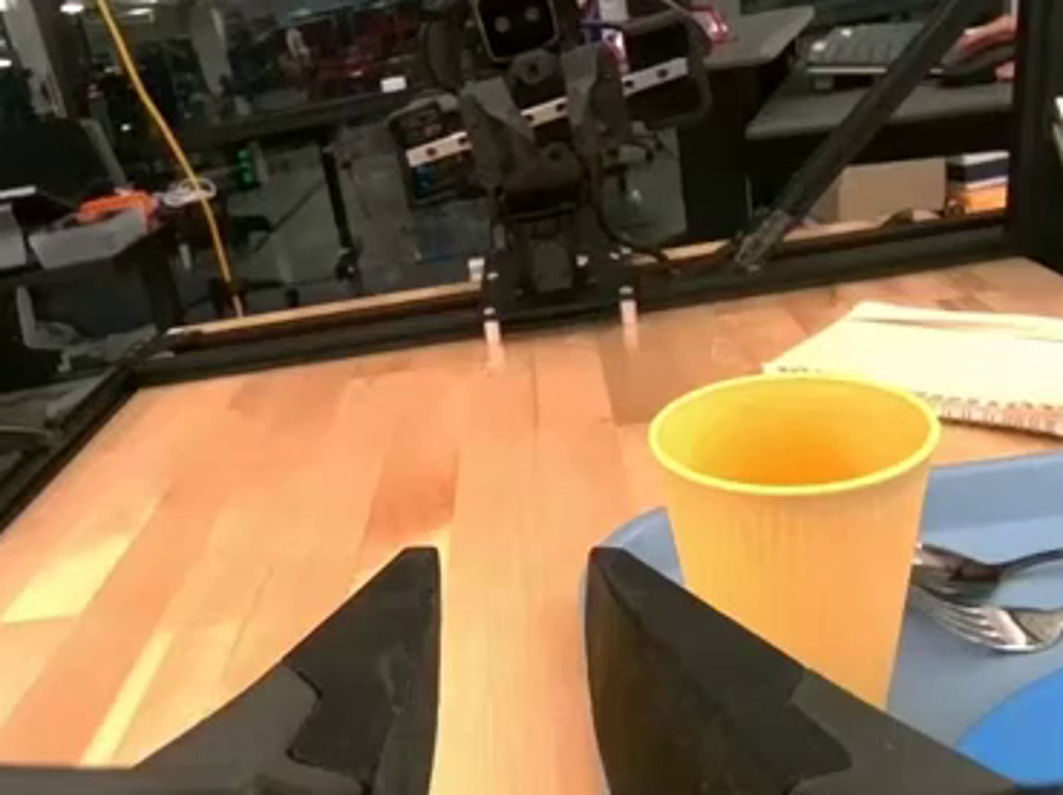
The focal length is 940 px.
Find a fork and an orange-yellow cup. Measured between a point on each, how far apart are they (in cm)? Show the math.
Fork: at (1012, 629), depth ≈ 35.4 cm
Orange-yellow cup: at (796, 453), depth ≈ 32.4 cm
Gap across the image ≈ 11.7 cm
Depth gap = 35.4 - 32.4 = 3.0 cm
Distance = √(gap across the image² + depth gap²) = √(11.7² + 3.0²) = 12.1 cm
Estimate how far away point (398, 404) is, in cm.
70.6
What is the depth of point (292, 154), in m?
3.509
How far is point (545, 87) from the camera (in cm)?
58.0
